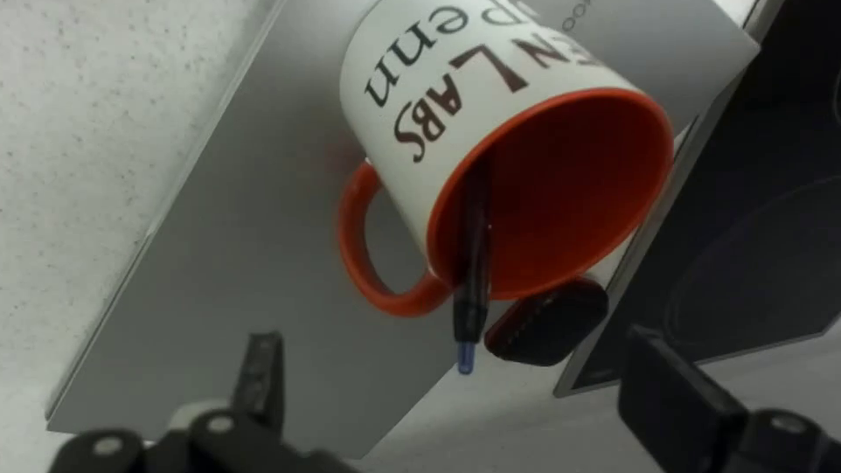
Q1. For a two-finger grasp, how wide is the mug?
1) 57 mm
2) 27 mm
3) 120 mm
A1. 3)

